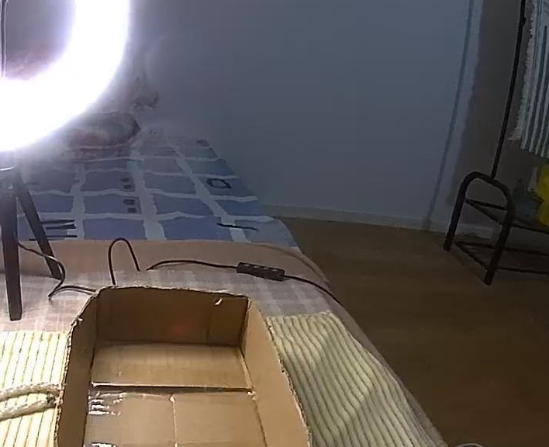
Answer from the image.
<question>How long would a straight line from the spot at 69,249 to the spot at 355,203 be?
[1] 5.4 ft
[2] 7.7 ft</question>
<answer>1</answer>
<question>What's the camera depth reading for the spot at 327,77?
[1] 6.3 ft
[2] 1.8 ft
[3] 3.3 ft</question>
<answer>1</answer>
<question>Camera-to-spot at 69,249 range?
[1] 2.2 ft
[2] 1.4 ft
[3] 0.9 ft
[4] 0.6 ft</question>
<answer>1</answer>
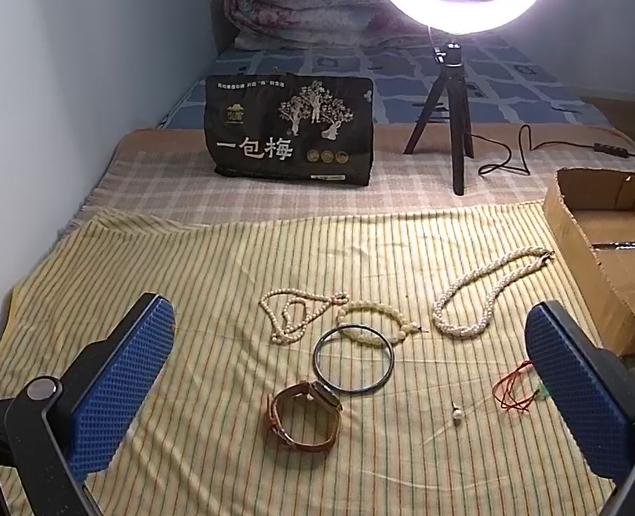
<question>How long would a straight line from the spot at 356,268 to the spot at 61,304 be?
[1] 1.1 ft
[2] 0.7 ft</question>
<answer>1</answer>
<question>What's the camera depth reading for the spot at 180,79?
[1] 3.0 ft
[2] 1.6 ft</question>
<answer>1</answer>
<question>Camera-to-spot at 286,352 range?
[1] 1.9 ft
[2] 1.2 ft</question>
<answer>2</answer>
